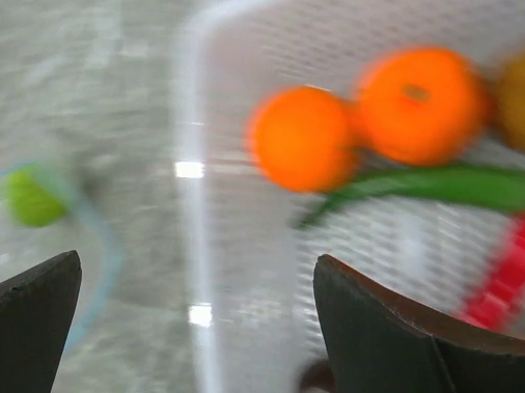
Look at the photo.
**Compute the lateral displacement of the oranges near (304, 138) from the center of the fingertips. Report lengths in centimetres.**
right: 6.8 cm

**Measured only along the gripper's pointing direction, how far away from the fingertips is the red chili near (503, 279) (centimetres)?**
5.3 cm

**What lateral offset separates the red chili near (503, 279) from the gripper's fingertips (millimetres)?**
right: 194 mm

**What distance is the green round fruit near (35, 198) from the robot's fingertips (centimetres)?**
33.3 cm

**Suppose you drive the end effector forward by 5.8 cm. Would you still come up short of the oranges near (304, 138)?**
yes

